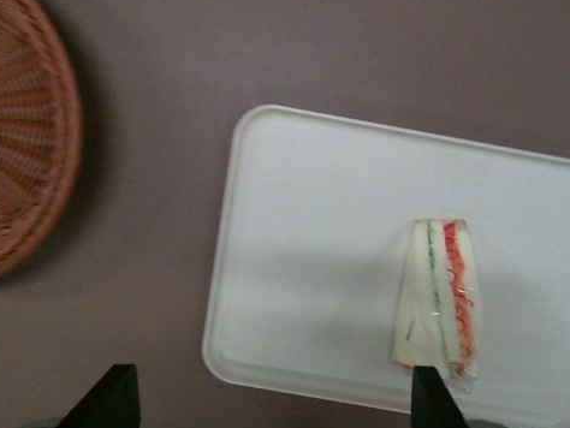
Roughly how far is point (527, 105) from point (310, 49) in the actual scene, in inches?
7.8 inches
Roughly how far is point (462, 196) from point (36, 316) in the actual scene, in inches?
16.5 inches
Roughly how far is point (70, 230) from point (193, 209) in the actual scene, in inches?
4.6 inches
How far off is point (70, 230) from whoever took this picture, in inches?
17.6 inches
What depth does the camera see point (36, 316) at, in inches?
18.2 inches
